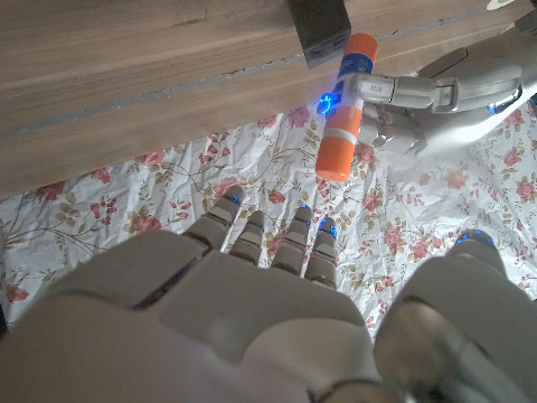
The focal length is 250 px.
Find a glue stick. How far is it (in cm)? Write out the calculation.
Pixel: (360, 62)
Edge pixels: (335, 104), (362, 110)
Size in pixels = sqrt((362 - 335)**2 + (110 - 104)**2) = 28 px
Actual size ~ 1.8 cm
Depth = focal length * actual size / size in pixels = 250 * 1.8 / 28 = 16.1 cm
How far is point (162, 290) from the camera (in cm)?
6.0
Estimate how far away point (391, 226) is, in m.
0.71
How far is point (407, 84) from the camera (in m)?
0.15
